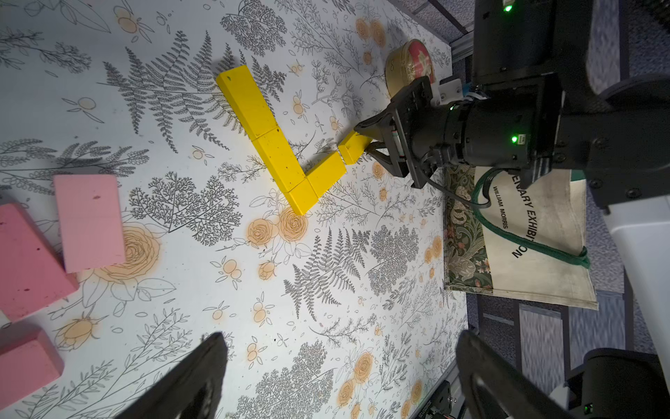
Operator: How wide is the yellow brick near 236,82, for grasping purposes?
(A) 0.02 m (B) 0.03 m
Robot: B
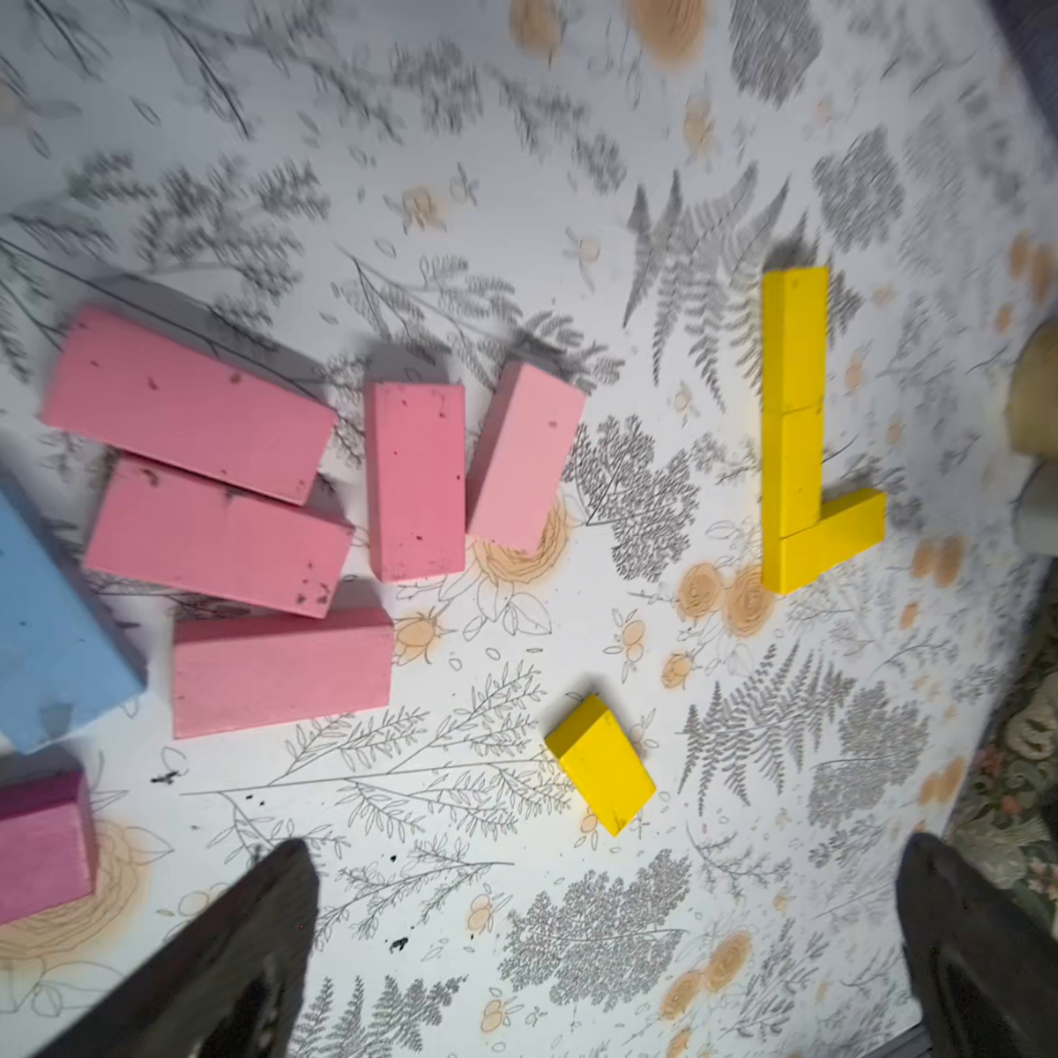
Operator: How wide is the magenta block near 141,394, for grasping purposes? No need to be exact.
Robot: 0.03 m
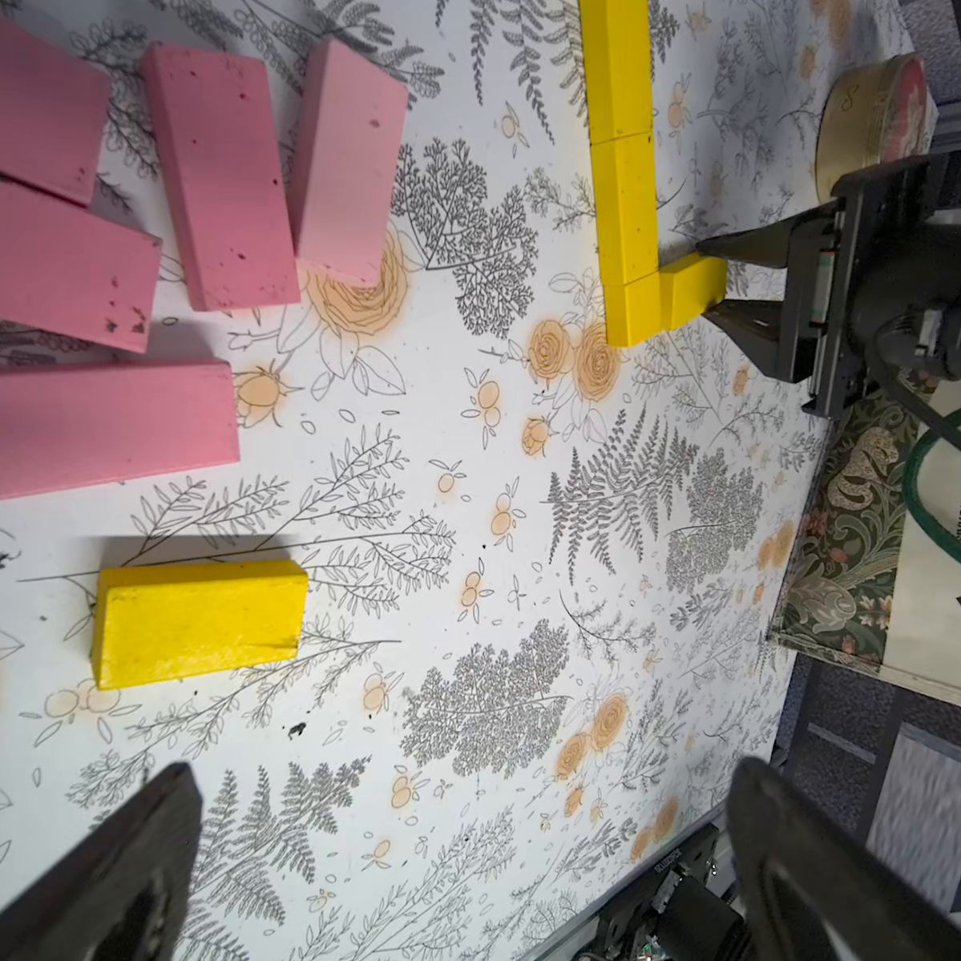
Operator: How wide is the yellow block near 184,619, for grasping purposes?
(A) 0.06 m (B) 0.10 m (C) 0.03 m
Robot: C
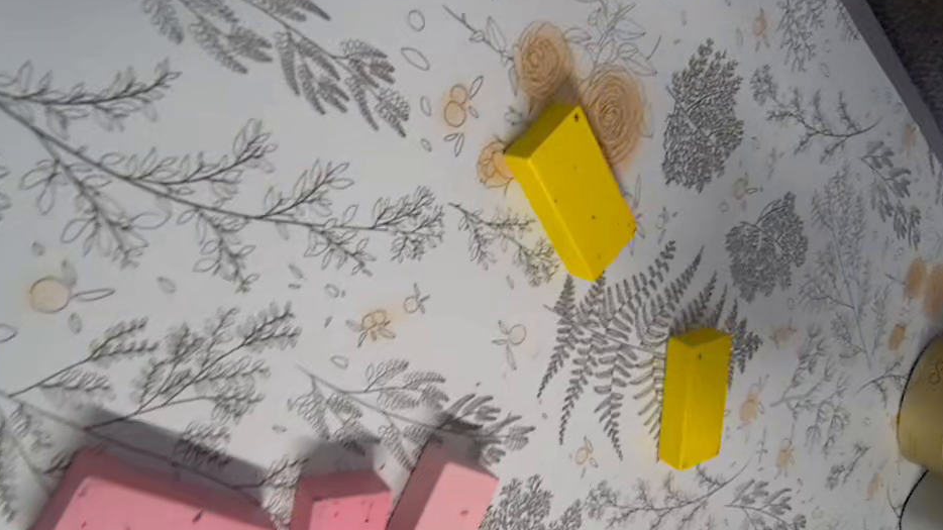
Operator: How wide is the short yellow block near 554,156, for grasping purposes?
(A) 0.03 m (B) 0.07 m (C) 0.16 m (D) 0.02 m
Robot: A
